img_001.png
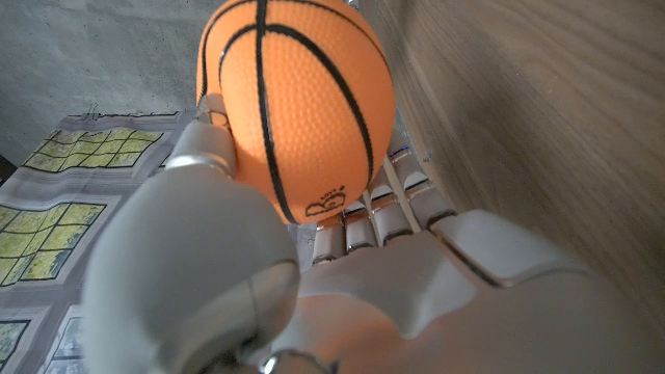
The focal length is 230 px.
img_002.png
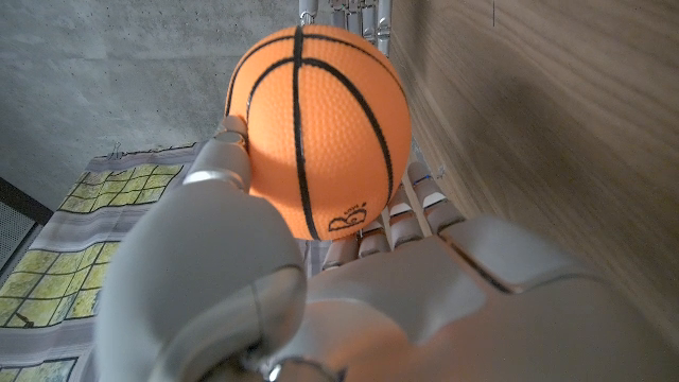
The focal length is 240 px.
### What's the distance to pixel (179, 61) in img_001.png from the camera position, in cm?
79.8 centimetres.

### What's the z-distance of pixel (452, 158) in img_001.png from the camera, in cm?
26.4 centimetres.

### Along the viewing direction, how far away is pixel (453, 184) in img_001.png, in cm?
26.2 centimetres.

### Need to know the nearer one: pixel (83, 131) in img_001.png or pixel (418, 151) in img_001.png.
Pixel (418, 151) in img_001.png.

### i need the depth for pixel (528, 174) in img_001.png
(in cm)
17.9 centimetres.

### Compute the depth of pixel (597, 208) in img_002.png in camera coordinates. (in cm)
15.3 centimetres.

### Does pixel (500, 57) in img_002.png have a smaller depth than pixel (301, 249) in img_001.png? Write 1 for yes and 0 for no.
1

